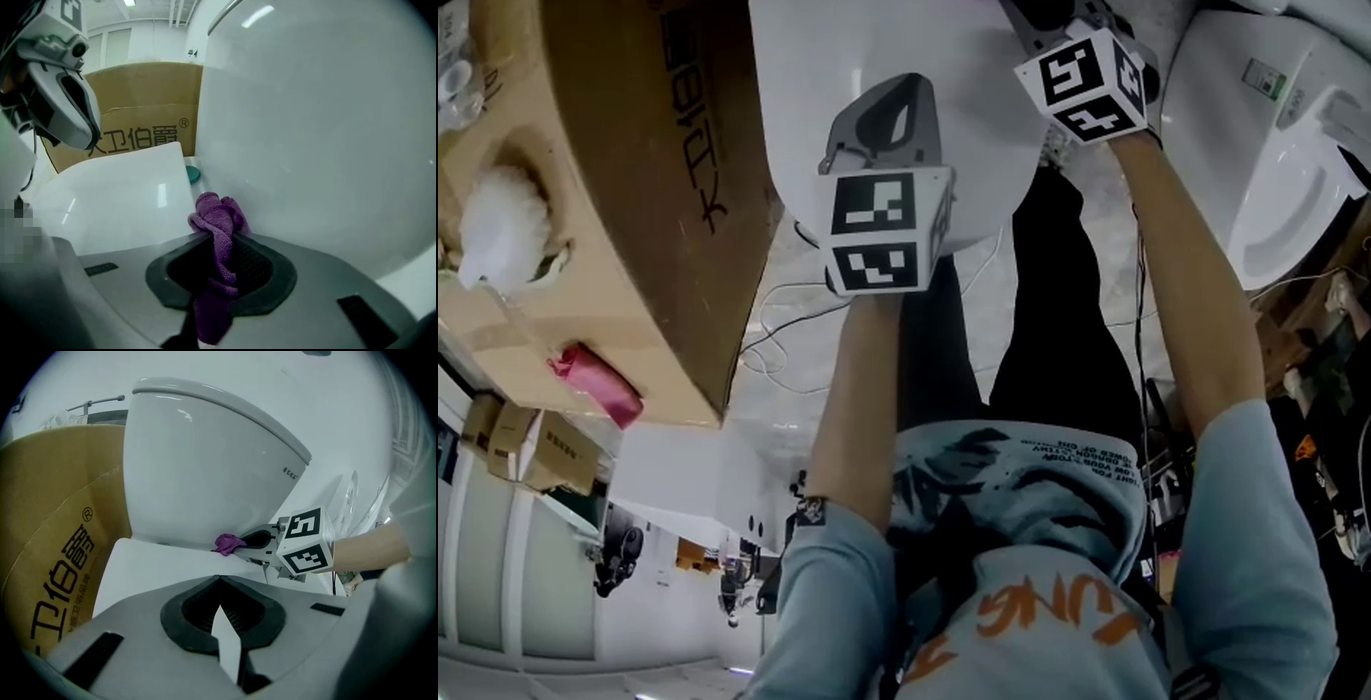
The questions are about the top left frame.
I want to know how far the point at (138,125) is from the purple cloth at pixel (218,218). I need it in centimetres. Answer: ~38.5 centimetres
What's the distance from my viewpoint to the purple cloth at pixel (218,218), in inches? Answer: ~4.1 inches
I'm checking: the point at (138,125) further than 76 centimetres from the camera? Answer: no
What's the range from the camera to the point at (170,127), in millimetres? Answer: ~355 millimetres
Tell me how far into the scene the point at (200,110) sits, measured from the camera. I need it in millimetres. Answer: ~232 millimetres
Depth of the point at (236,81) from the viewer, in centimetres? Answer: ~9.5 centimetres
